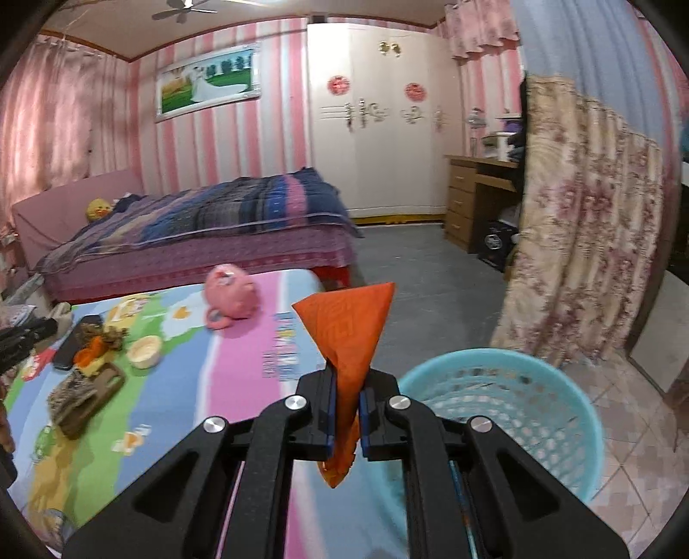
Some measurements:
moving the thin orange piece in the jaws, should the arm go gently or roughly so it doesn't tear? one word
gently

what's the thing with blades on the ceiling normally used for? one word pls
cooling

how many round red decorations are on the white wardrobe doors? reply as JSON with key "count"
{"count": 2}

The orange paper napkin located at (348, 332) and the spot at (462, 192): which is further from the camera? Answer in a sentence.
Looking at the orange paper napkin located at (348, 332) and the spot at (462, 192), the one further back is the spot at (462, 192).

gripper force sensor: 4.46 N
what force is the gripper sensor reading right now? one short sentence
The gripper force sensor reads 4.46 N.

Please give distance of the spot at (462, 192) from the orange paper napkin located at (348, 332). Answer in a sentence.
The segment joining the spot at (462, 192) and the orange paper napkin located at (348, 332) has a length of 2.07 m.

